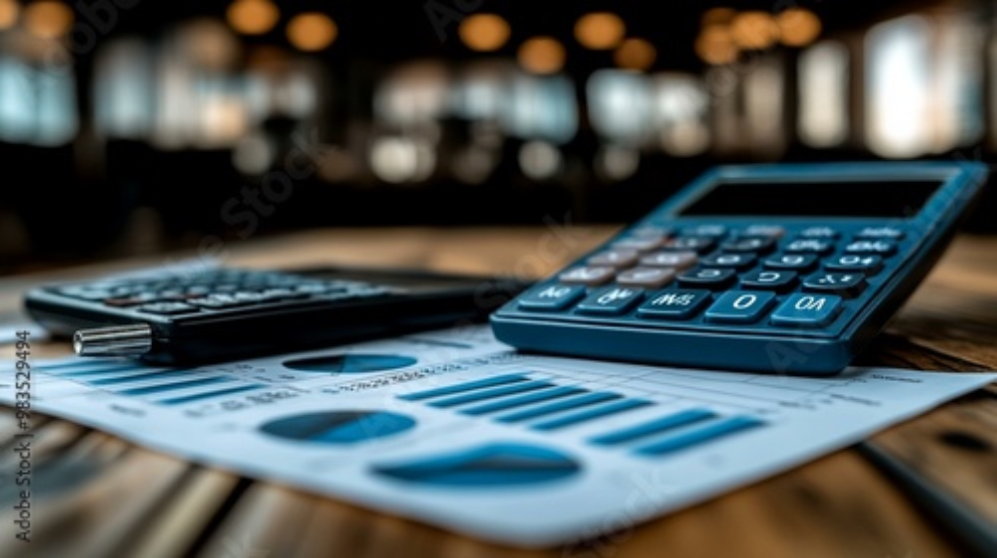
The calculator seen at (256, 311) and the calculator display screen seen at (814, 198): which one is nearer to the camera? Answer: calculator
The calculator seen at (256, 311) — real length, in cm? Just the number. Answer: 13.0
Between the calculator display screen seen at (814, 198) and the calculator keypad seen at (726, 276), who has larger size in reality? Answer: calculator keypad
